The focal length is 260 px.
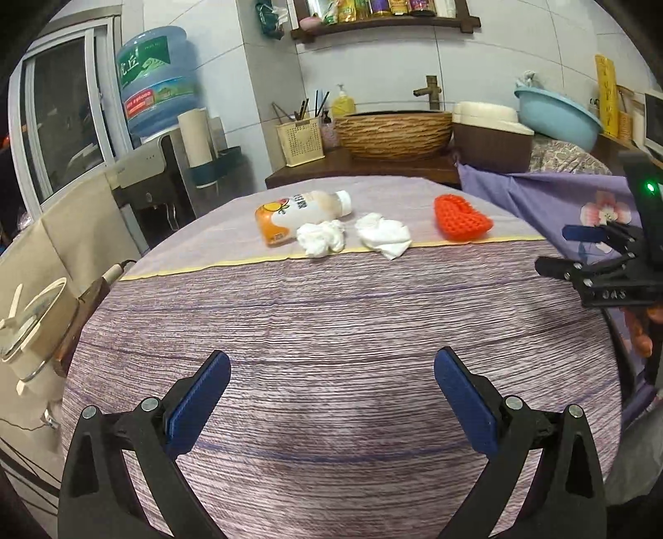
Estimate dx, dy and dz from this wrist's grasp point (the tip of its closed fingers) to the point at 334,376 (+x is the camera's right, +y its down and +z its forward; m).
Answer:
(0.002, 0.045, 0.065)

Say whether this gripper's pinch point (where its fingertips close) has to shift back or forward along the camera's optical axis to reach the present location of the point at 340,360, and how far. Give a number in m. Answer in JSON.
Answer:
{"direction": "forward", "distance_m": 0.077}

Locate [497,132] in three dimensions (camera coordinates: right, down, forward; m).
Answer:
(0.391, -0.345, 0.437)

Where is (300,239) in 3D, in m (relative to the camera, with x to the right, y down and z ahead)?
(-0.041, -0.049, 0.319)

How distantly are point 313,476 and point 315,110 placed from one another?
1.175 metres

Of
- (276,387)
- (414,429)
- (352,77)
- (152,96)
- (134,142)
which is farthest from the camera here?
(352,77)

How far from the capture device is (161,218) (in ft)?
2.285

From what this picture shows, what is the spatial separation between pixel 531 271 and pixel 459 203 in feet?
0.446

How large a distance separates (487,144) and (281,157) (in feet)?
2.153

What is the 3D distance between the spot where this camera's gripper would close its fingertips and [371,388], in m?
0.078

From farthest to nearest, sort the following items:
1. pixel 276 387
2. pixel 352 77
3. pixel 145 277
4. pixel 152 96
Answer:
pixel 352 77 → pixel 152 96 → pixel 145 277 → pixel 276 387

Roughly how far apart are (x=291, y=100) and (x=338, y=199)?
747 millimetres

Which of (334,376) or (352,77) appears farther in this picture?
(352,77)

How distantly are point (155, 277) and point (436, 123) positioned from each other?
2.452 feet

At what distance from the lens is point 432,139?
0.589 metres

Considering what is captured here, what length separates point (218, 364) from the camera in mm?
96

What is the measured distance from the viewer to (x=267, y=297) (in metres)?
0.282

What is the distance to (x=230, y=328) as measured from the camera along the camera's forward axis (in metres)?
0.251

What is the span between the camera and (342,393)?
182 mm

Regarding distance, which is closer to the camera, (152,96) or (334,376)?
(334,376)

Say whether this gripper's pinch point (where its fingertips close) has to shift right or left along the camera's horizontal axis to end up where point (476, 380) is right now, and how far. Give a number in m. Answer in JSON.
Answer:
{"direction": "right", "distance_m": 0.054}

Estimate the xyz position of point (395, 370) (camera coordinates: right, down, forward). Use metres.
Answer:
(0.050, 0.073, 0.191)

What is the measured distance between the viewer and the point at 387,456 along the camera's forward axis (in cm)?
13.8

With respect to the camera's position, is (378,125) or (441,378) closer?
(441,378)

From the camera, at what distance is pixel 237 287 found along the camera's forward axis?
1.007ft

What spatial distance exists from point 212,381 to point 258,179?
85.2 centimetres

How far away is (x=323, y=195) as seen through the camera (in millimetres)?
357
